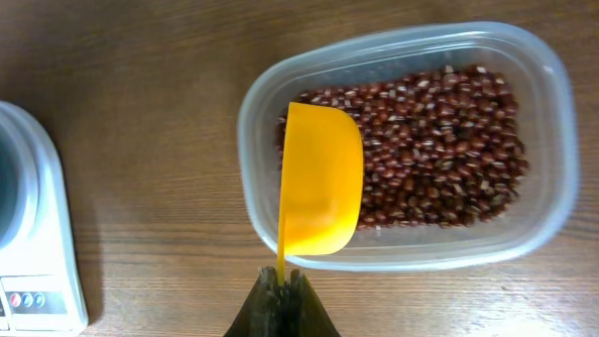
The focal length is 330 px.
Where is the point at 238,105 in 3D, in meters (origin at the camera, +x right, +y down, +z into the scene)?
(-0.049, -0.050, 0.258)

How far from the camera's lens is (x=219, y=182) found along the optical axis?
0.265 metres

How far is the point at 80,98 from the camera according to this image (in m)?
0.287

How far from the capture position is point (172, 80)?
0.880 feet

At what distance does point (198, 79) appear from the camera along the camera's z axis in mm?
264

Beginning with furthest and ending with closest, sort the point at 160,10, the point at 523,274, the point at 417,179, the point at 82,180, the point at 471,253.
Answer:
1. the point at 82,180
2. the point at 160,10
3. the point at 523,274
4. the point at 417,179
5. the point at 471,253

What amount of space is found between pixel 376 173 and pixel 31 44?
13.18 inches

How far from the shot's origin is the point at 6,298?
294 mm

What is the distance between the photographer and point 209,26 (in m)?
0.260

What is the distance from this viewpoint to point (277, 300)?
7.7 centimetres

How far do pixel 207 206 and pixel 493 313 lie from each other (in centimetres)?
22.5

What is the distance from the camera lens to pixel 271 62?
25.1 cm

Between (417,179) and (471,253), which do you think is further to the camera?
(417,179)

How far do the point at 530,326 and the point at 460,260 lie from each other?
12.1 centimetres

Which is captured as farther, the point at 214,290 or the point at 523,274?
the point at 214,290

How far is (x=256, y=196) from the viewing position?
183 mm

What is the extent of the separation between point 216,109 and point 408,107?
14.8 centimetres

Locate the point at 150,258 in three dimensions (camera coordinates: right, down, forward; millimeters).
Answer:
(-131, 79, 282)

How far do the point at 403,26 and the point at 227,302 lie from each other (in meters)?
0.252

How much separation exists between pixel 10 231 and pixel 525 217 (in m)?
0.359

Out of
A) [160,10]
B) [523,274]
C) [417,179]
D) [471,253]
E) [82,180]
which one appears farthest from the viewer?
[82,180]

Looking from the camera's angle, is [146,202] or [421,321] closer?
[421,321]

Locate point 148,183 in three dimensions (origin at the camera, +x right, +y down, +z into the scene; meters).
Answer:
(-0.131, 0.013, 0.278)
